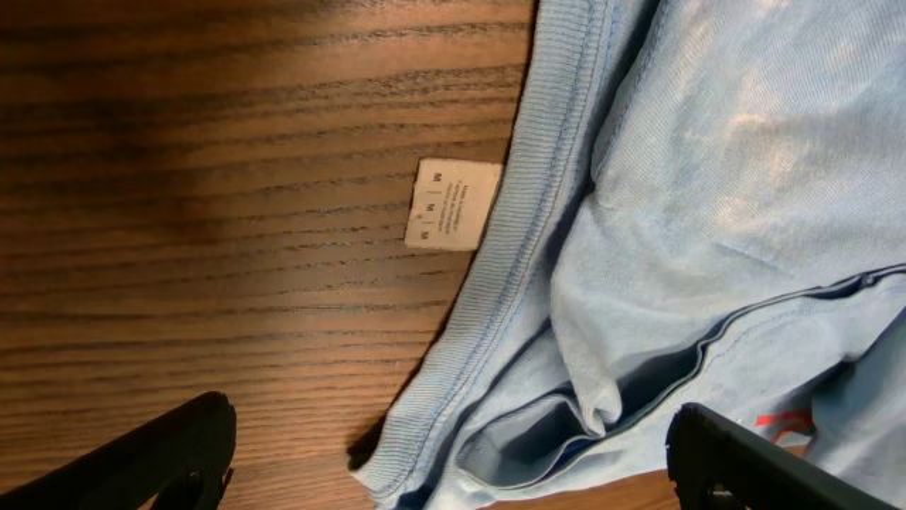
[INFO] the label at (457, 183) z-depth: 4.9 inches
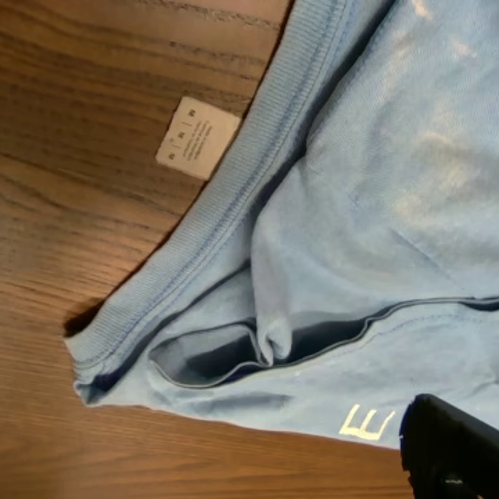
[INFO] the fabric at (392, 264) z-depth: 7.7 inches
